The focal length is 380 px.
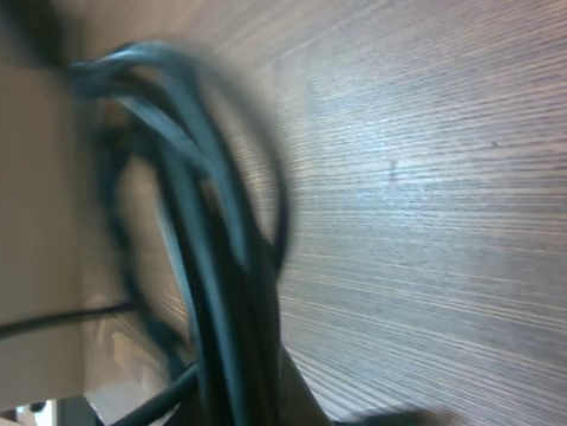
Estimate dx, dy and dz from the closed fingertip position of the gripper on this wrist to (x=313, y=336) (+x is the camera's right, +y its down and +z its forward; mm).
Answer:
(29, 53, 181)

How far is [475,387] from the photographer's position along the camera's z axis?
0.195 m

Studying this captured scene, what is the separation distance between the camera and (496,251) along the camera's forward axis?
0.613 feet

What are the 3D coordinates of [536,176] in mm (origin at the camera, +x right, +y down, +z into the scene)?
(110, -16, 175)

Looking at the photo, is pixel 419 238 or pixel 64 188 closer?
pixel 419 238

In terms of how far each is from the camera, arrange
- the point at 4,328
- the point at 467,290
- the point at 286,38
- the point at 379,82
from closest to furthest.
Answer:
the point at 467,290, the point at 379,82, the point at 286,38, the point at 4,328

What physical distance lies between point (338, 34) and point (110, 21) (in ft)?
1.660

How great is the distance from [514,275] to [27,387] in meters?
0.853

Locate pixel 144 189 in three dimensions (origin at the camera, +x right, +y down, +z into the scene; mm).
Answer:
(-183, -30, 491)

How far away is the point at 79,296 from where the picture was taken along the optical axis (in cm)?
76.1

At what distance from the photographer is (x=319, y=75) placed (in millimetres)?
266

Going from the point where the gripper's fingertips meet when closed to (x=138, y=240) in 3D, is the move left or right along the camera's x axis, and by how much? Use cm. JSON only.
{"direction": "left", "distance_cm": 19.2}

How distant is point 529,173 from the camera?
0.579 feet

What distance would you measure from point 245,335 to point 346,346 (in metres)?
0.197

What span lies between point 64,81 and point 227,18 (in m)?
0.560

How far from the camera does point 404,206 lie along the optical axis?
0.725 ft

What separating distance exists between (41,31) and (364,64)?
751 mm

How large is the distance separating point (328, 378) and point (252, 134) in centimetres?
19.8

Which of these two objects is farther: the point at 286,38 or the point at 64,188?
the point at 64,188

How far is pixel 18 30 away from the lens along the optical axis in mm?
683

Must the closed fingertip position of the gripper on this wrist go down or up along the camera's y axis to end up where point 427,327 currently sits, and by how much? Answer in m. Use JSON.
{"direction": "down", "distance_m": 0.027}

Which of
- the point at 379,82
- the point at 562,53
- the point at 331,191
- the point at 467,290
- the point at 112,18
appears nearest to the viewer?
the point at 562,53

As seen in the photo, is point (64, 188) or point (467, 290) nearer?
point (467, 290)

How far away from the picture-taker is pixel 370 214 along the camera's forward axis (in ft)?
0.780

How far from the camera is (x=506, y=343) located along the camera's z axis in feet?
0.607

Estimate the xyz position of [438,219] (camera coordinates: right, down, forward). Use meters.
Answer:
(0.081, 0.003, 0.207)

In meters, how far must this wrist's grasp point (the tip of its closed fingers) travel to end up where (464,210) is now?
0.146
